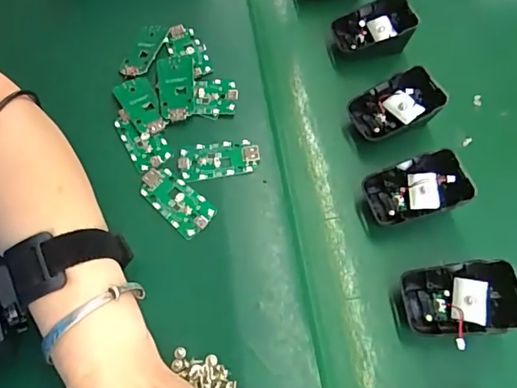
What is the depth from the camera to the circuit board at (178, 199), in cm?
36.5
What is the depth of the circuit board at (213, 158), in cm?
37.9
